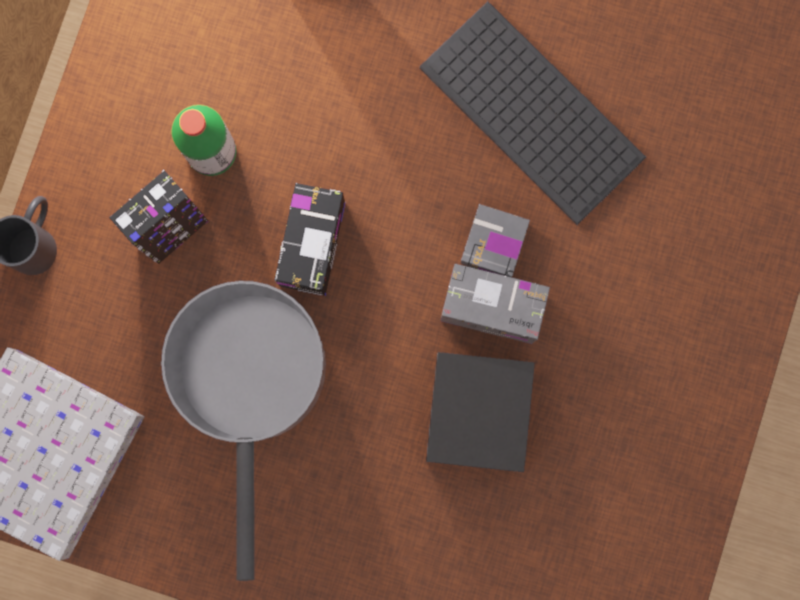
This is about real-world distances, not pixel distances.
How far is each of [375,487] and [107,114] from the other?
0.617 m

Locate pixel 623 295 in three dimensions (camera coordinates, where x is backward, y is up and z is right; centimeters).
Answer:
(-180.2, 0.6, 29.7)

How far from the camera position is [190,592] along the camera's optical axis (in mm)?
1762

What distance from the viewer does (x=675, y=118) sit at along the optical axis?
1828 mm

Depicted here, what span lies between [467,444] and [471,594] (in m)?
0.202

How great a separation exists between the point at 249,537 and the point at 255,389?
0.226 m

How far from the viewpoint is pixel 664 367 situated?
1792mm

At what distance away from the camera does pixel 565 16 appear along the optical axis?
1.844 m

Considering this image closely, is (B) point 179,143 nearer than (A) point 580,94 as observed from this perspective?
Yes

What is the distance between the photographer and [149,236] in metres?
1.659

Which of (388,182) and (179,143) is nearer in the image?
(179,143)

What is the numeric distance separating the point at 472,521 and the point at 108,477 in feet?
1.562

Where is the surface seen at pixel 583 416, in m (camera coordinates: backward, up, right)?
(-1.785, -0.153, 0.242)

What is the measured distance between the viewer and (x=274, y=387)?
1.786 metres

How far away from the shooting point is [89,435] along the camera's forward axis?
1.733 meters

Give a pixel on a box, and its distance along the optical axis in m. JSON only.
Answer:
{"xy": [55, 452], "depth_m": 1.731}

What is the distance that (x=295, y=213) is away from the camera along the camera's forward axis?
1.741 meters
